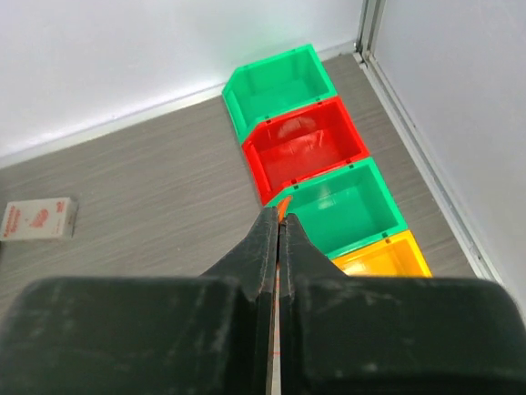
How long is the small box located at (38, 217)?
about 11.6 centimetres
